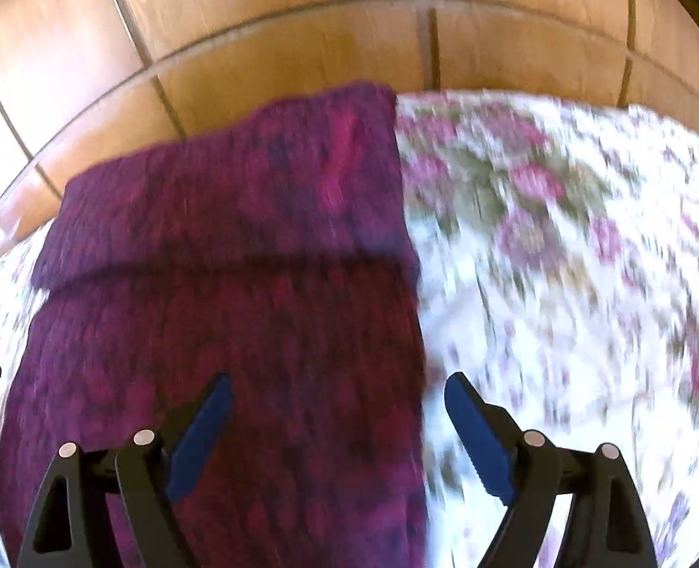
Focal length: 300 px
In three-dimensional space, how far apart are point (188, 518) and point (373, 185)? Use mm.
206 millimeters

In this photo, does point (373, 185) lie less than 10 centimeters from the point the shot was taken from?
no

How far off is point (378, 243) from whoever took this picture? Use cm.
16.9 centimeters

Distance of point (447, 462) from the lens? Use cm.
11.8 centimeters

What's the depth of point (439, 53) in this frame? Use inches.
13.3 inches

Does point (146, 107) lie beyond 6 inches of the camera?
yes

